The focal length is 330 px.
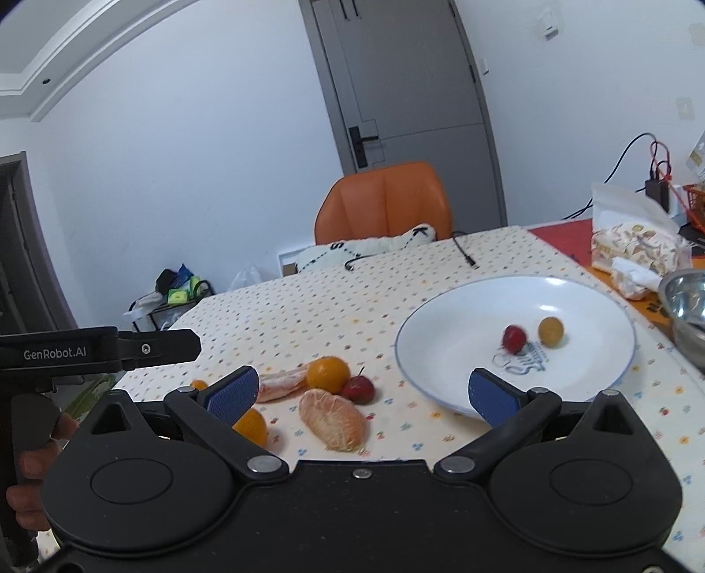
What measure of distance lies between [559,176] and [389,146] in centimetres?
94.0

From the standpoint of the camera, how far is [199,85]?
1530mm

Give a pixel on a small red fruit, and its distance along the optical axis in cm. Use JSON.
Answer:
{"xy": [514, 338], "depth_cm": 26.3}

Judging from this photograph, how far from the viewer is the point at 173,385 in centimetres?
36.9

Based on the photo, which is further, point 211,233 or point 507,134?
point 211,233

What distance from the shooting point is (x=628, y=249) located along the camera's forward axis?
12.22 inches

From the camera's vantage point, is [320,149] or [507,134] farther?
[320,149]

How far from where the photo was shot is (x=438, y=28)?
55.75 inches

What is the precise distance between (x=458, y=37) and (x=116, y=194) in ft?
7.965

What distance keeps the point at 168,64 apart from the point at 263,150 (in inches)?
37.88

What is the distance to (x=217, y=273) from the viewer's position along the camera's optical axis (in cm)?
198.1

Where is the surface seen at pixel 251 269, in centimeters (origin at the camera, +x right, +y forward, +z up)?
(-62.0, 177.8, 12.1)

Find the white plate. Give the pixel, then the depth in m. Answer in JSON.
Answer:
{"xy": [441, 318], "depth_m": 0.324}

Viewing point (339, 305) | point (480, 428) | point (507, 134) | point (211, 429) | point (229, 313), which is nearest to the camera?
point (211, 429)

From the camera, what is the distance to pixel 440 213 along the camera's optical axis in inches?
36.88

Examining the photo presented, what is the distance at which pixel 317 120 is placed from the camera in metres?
1.652

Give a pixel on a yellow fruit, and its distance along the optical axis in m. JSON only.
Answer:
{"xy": [551, 332], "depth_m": 0.255}

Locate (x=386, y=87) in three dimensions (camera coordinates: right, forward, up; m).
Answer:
(0.134, 1.569, 1.117)

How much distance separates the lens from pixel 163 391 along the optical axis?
35.9 centimetres

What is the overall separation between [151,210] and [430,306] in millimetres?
2153
